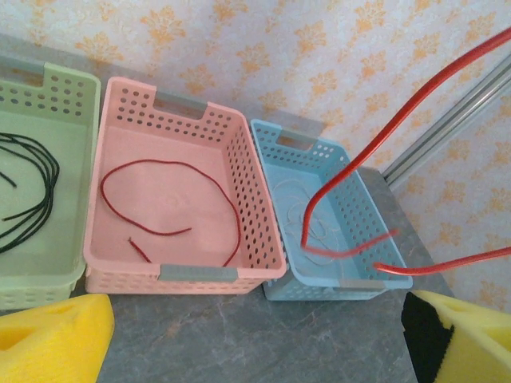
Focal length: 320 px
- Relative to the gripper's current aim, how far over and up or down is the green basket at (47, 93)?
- left: 0.276 m / up: 0.010 m
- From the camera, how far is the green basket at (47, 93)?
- 0.410 m
